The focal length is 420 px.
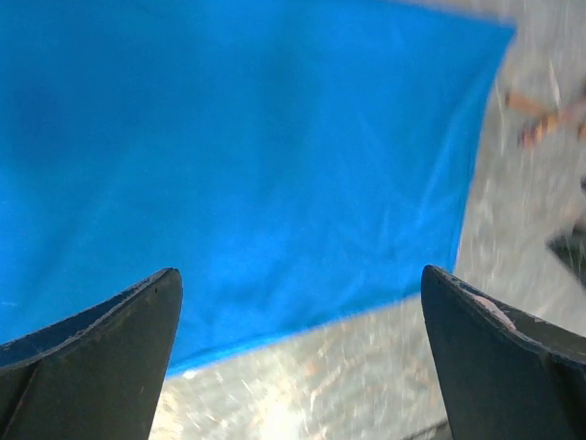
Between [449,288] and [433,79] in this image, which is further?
[433,79]

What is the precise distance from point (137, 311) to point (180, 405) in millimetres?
203

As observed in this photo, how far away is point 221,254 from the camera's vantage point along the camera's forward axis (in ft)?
0.852

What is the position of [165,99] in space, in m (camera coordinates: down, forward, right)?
(-0.061, 0.214, -0.065)

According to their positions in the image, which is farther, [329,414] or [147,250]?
[329,414]

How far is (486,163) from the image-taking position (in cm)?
38.0

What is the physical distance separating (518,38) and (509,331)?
35.0 centimetres

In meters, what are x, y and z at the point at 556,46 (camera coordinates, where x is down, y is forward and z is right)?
(-0.163, 0.382, 0.248)

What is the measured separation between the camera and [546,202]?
1.526 ft

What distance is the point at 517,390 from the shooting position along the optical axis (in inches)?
3.16

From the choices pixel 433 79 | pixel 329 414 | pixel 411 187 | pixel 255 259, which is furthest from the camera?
pixel 329 414

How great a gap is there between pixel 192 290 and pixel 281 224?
71mm

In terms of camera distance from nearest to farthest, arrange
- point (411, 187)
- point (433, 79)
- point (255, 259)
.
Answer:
point (255, 259) → point (433, 79) → point (411, 187)

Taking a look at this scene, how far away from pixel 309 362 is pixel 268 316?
0.229ft

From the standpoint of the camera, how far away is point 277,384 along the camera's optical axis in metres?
0.324

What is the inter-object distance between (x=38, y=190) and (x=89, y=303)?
66mm

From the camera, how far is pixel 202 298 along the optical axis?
26.2 cm

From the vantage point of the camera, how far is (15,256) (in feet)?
0.658

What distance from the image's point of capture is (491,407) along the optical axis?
0.302 feet

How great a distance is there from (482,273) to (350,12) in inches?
12.15

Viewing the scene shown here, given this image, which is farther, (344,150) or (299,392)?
(299,392)

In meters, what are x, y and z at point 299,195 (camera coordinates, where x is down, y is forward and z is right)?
(-0.016, 0.277, 0.004)

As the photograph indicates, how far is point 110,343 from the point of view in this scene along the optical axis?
3.74 inches
